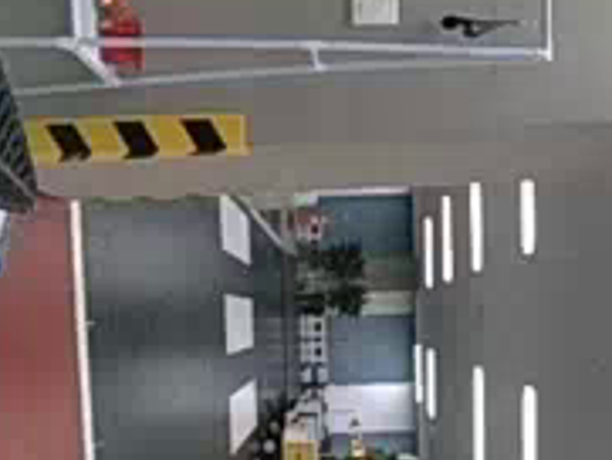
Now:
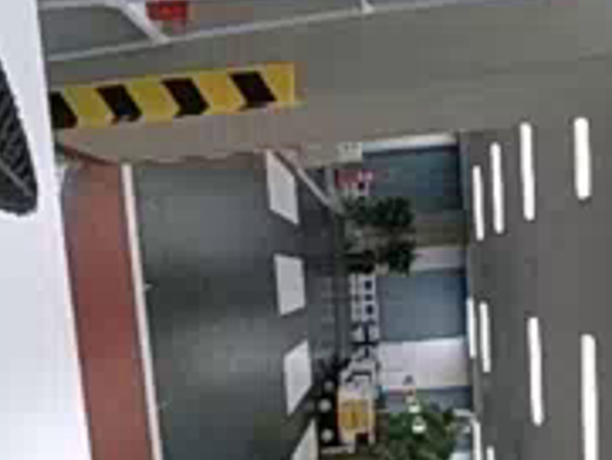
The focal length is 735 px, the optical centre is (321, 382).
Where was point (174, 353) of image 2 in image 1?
[117, 392]
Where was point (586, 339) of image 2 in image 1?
[528, 391]
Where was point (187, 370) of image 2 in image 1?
[131, 409]
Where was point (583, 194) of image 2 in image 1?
[528, 250]
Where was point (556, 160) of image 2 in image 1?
[503, 216]
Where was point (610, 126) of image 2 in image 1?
[555, 189]
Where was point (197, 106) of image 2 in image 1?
[147, 149]
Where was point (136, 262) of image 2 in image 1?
[81, 298]
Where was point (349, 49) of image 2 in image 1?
[301, 103]
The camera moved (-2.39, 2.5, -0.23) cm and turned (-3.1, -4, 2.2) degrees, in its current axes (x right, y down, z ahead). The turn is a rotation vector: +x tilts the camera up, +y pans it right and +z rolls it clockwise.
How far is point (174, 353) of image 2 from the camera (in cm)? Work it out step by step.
Same point in image 1: (117, 392)
Lens distortion: small
Corrected for the turn = (117, 392) rotated by (3.1, 4, -2.2) degrees = (171, 359)
Shift in y = 359 - 353 = 6 px, too small to triangulate
Depth ≈ 349.4 cm
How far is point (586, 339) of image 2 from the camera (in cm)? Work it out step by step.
Same point in image 1: (528, 391)
Lens distortion: small
Corrected for the turn = (528, 391) rotated by (3.1, 4, -2.2) degrees = (584, 342)
Shift in y = 342 - 339 = 3 px, too small to triangulate
Depth ≈ 640.5 cm
